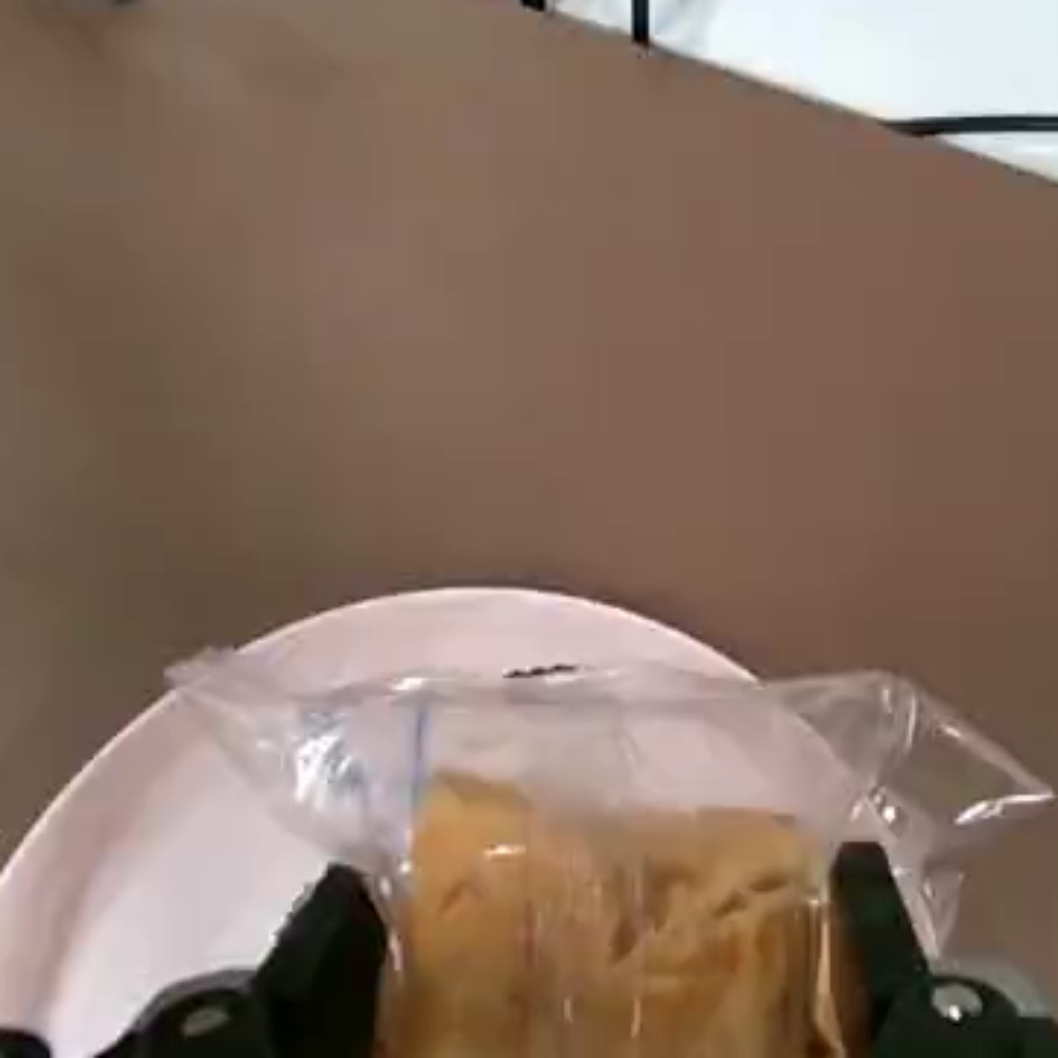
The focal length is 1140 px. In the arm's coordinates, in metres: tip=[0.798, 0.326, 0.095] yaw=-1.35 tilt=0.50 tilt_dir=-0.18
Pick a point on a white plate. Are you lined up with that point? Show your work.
White plate: at (153, 802)
Where the gripper would land: (619, 880)
Gap right in the picture ≈ -0.080 m
Gap up in the picture ≈ 0.015 m
Picture right, in the arm's axes = (cos(yaw), sin(yaw)) = (cos(-1.35), sin(-1.35)) = (0.219, -0.976)
Picture up, in the arm's axes = (-sin(yaw), cos(yaw)) = (0.976, 0.219)
Move = gap right × picture right + gap up × picture up = -0.080 × (0.219, -0.976) + 0.015 × (0.976, 0.219) = (-0.003, 0.081) m
Goal = tip + move = (0.798, 0.326) + (-0.003, 0.081) = (0.795, 0.407) m
Distance to move = √((-0.003)² + 0.081²) = 0.081 m
Lined up (within 0.02 m)? 0.081 ≥ 0.02, so no
